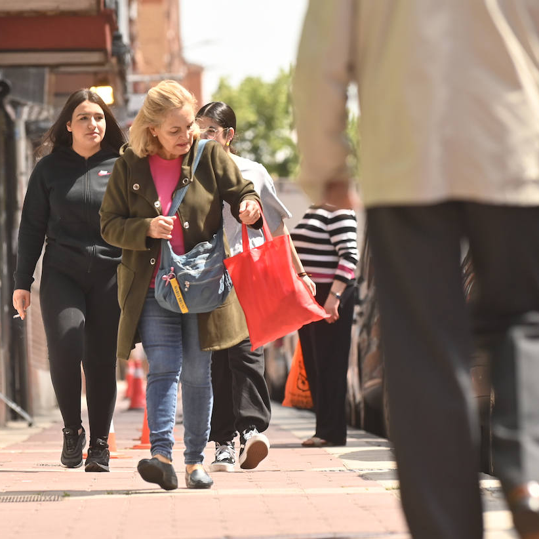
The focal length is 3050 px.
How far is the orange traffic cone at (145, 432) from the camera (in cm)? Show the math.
Edges: (143, 410), (143, 449)
Physical span: about 29.0 cm
Span in pixels = 449 - 410 = 39 px
Depth = focal length * physical span / span in pixels = 3050 * 29.0 / 39 = 2267.9 cm
